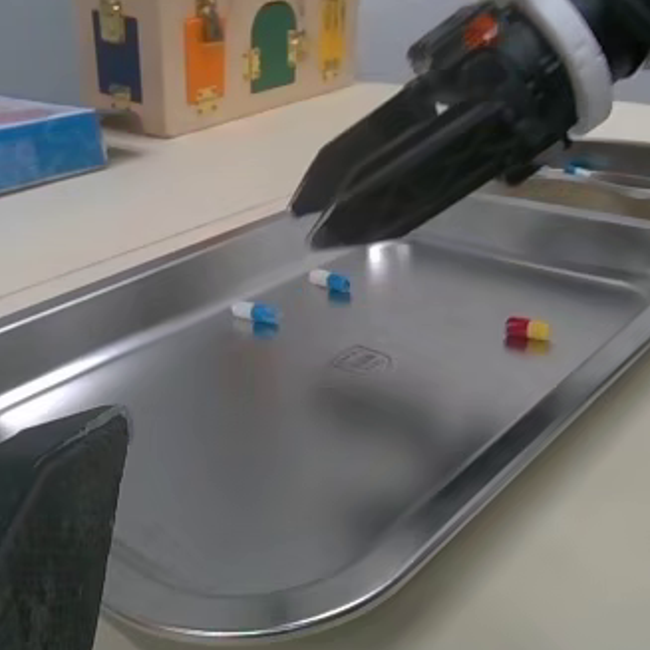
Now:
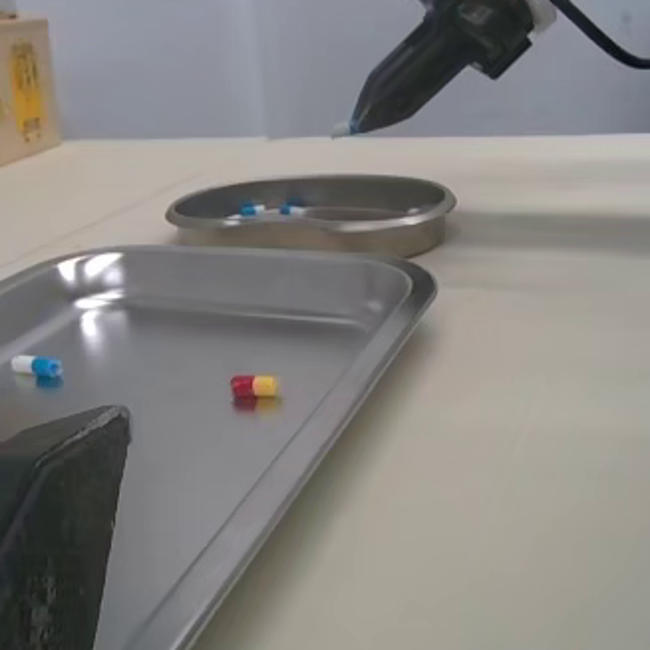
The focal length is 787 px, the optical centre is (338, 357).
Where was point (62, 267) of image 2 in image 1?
hidden
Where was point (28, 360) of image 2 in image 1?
[324, 274]
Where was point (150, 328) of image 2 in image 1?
[431, 265]
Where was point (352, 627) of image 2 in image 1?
[602, 557]
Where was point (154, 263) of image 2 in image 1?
hidden
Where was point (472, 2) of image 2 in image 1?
moved
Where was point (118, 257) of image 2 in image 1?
hidden
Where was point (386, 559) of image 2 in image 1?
[641, 507]
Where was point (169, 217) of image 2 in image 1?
hidden
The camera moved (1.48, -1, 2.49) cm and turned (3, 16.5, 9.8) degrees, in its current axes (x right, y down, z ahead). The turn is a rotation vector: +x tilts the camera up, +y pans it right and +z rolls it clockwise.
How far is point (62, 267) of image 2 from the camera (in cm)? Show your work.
Match in image 1: hidden, so can't triangulate
Depth ≈ 39.8 cm
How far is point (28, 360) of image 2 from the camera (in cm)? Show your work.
Match in image 1: (324, 274)
Lens distortion: small
With the camera's turn undone = (324, 274) rotated by (-3, -16.5, -9.8) degrees = (80, 336)
Shift in x = 80 − 28 = 52 px
Pixels from centre = 80 − 338 = -258 px
Depth = (focal length × move right − pixels from centre × move ahead) ÷ shift = (787 × 1.48 − (-258) × 2.49) ÷ 52 = (1164.76 − (-642.42)) ÷ 52 = 1807.18 ÷ 52 = 34.8 cm
